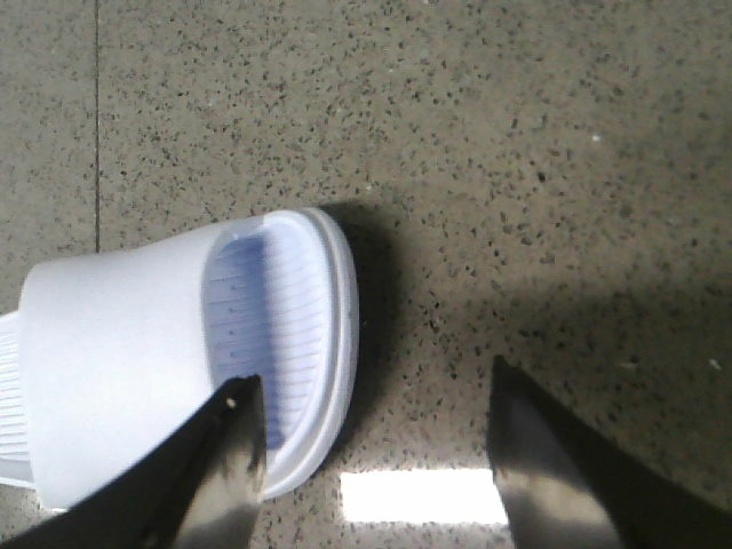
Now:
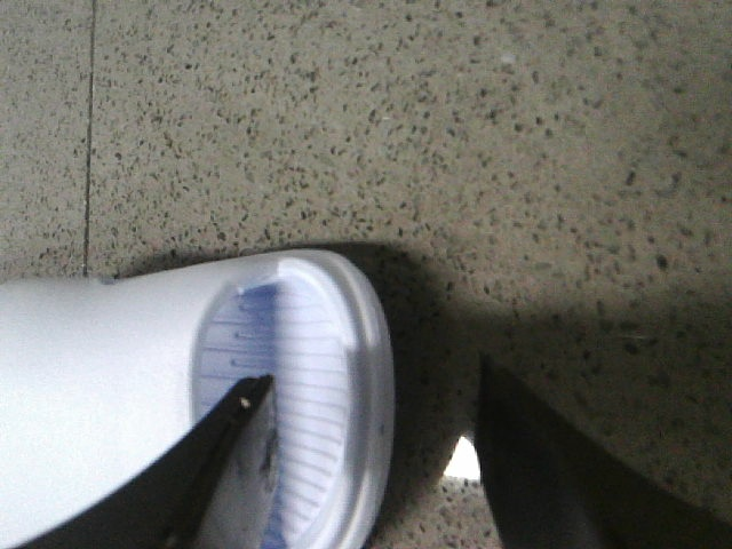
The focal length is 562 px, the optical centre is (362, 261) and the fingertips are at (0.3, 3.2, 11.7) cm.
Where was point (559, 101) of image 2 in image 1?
[462, 78]
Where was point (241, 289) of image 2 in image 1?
[236, 236]
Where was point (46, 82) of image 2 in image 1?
[56, 125]
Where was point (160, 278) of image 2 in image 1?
[165, 243]
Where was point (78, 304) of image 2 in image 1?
[98, 272]
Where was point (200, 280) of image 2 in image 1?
[200, 235]
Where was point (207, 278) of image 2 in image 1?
[206, 232]
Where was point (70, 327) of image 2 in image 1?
[93, 290]
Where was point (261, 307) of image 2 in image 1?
[251, 260]
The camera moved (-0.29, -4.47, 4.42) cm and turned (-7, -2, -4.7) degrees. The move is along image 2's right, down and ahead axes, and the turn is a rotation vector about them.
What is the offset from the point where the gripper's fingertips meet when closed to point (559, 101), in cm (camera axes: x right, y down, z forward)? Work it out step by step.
Same point in image 1: (462, 78)
Lens distortion: small
With the camera's turn undone = (462, 78) rotated by (7, 2, 4.7) degrees = (506, 7)
Shift in y = 7 − 101 = -94 px
Pixels from centre = 7 − 261 = -254 px
Depth = (focal length × move down − pixels from centre × move ahead) ÷ shift = (562 × (-4.47) − (-254) × 4.42) ÷ (-94) = (-2512.14 − (-1122.68)) ÷ (-94) = -1389.46 ÷ (-94) = 14.8 cm
Right of the camera = (x − centre x) × depth ÷ focal length = (559 − 362) × 14.8 ÷ 562 = 5.2 cm
Down from the camera = (y − centre y) × depth ÷ focal length = (101 − 261) × 14.8 ÷ 562 = -4.2 cm
Offset = (right, down, depth) − fingertips = (5.2, -4.2, 14.8) − (0.3, 3.2, 11.7) = (4.9, -7.4, 3.1) cm
Between the fingers? no
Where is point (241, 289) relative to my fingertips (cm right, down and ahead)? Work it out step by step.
Same point in image 1: (236, 236)
Lens distortion: small
With the camera's turn undone = (236, 236) rotated by (7, 2, 4.7) degrees = (260, 157)
Shift in y = 157 − 289 = -132 px
Pixels from centre = 157 − 261 = -104 px
Depth = (focal length × move down − pixels from centre × move ahead) ÷ shift = (562 × (-4.47) − (-104) × 4.42) ÷ (-132) = (-2512.14 − (-459.68)) ÷ (-132) = -2052.46 ÷ (-132) = 15.5 cm
Right of the camera = (x − centre x) × depth ÷ focal length = (241 − 362) × 15.5 ÷ 562 = -3.3 cm
Down from the camera = (y − centre y) × depth ÷ focal length = (289 − 261) × 15.5 ÷ 562 = 0.8 cm
Offset = (right, down, depth) − fingertips = (-3.3, 0.8, 15.5) − (0.3, 3.2, 11.7) = (-3.6, -2.4, 3.8) cm
Between the fingers? no
